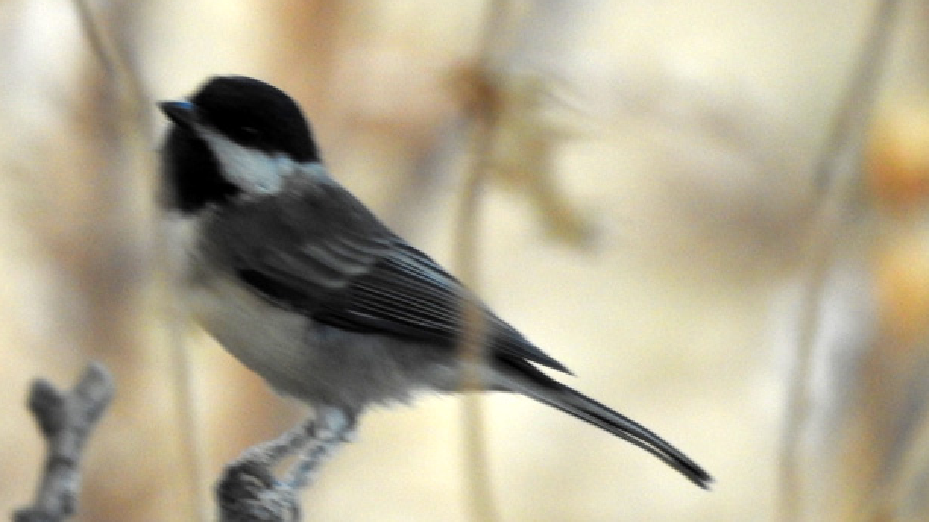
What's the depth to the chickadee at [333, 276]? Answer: 39.6 centimeters
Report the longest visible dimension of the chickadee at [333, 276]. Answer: 11.8 centimeters
